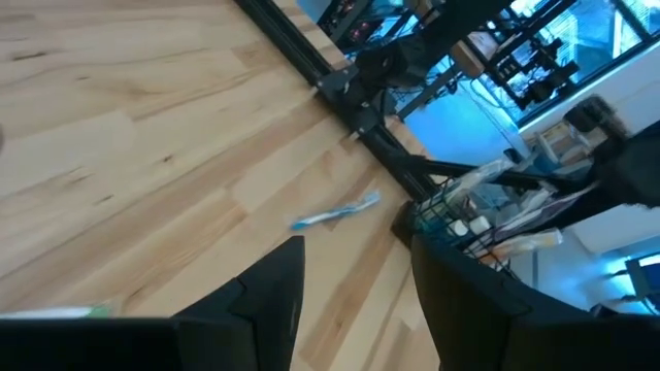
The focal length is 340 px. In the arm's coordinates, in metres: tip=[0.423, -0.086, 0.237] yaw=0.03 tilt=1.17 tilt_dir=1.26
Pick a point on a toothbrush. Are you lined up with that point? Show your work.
Toothbrush: pixel (354, 207)
Where the gripper would land if lowered vertically: below the picture
Error right in the picture ~ 0.204 m
Error up in the picture ~ 0.247 m
Picture right, in the arm's axes = (cos(yaw), sin(yaw)) = (cos(0.03), sin(0.03)) = (1.000, 0.030)
Picture up, in the arm's axes = (-sin(yaw), cos(yaw)) = (-0.030, 1.000)
Move = error right * picture right + error up * picture up = 0.204 * (1.000, 0.030) + 0.247 * (-0.030, 1.000) = (0.197, 0.253) m
Target = tip + move = (0.423, -0.086) + (0.197, 0.253) = (0.620, 0.167) m
Length of the move = sqrt(0.197**2 + 0.253**2) = 0.321 m
Lined up (within 0.02 m)? 0.321 >= 0.02, so no
